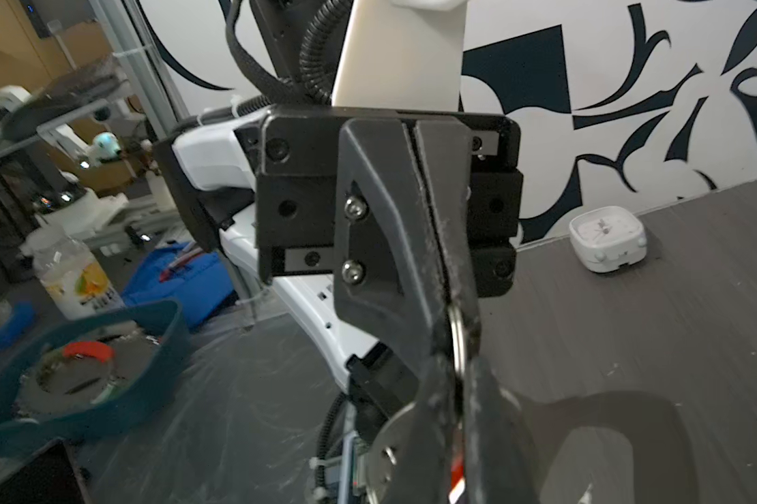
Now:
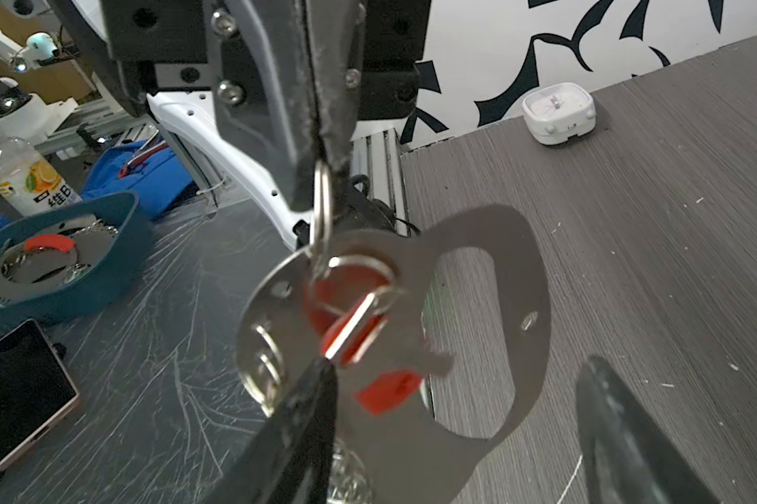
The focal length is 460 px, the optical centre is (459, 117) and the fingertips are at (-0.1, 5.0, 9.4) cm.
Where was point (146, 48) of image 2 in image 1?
[283, 234]
